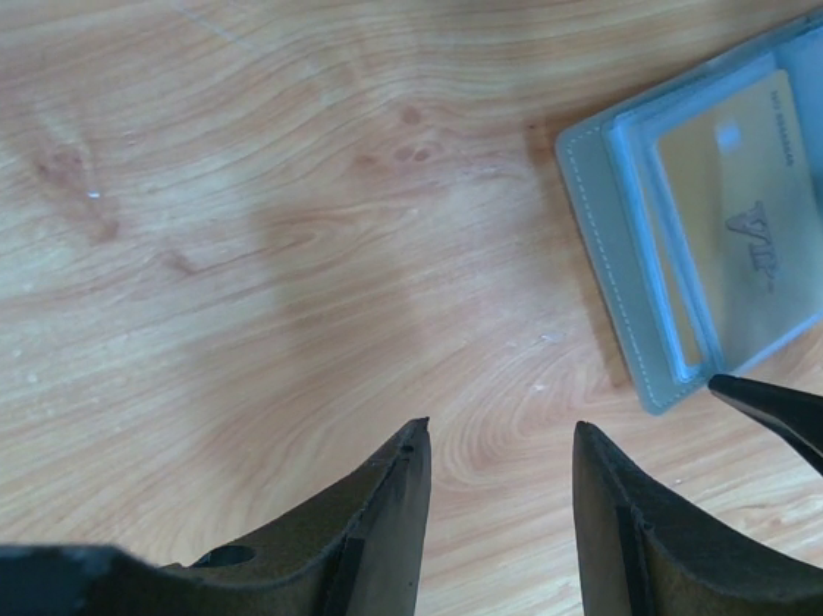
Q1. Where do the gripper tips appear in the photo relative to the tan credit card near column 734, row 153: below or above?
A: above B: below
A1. B

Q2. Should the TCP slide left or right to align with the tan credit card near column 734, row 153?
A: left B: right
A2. B

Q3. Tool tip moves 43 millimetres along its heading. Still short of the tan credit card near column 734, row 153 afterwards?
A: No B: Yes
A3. B

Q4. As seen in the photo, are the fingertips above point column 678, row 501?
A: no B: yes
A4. B

